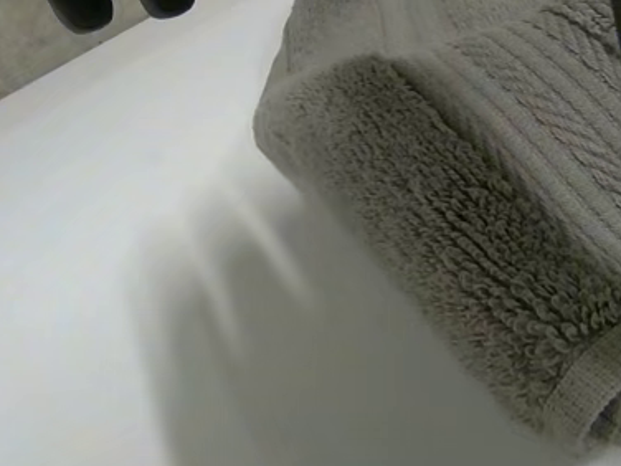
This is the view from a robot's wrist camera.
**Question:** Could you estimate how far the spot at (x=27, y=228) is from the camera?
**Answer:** 33.3 cm

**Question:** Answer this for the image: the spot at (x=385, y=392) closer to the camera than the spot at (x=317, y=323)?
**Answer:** yes

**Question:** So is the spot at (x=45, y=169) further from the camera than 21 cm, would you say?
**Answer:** yes

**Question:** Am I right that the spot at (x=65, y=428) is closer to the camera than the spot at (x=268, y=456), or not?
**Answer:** no

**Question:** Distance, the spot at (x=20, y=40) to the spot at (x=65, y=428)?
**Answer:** 54.1 cm

